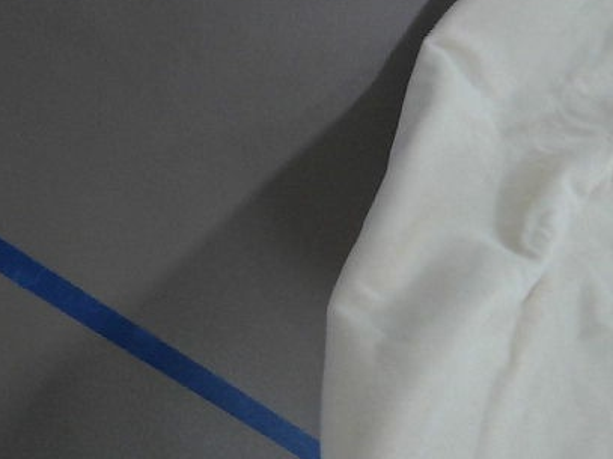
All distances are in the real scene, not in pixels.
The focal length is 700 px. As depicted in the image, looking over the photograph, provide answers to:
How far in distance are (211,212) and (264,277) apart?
0.106ft

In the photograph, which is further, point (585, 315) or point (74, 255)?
point (585, 315)

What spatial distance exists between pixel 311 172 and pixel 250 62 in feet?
0.15

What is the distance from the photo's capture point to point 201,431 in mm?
263

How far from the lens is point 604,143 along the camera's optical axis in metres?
0.28

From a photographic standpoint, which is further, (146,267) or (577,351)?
(577,351)

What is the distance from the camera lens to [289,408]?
275 millimetres

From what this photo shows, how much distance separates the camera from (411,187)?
0.771 ft

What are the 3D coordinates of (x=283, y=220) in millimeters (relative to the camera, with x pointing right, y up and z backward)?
(-8, 3, -256)

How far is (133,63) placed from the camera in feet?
0.74

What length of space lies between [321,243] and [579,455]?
0.14 meters

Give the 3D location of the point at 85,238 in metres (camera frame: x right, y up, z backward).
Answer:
(-0.075, -0.003, -0.236)

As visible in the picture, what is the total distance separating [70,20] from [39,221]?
6.6 centimetres

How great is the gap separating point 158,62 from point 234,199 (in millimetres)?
53

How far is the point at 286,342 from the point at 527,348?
0.314 ft

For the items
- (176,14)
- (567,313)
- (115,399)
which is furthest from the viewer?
(567,313)

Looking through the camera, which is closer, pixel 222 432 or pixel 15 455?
pixel 15 455

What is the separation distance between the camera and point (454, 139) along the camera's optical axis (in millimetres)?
250

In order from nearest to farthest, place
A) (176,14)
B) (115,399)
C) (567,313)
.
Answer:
1. (176,14)
2. (115,399)
3. (567,313)

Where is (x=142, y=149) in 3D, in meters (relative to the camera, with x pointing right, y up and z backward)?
(-0.055, 0.027, -0.235)

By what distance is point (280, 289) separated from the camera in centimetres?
26.3

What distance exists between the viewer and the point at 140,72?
228mm

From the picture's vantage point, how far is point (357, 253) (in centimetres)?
21.9
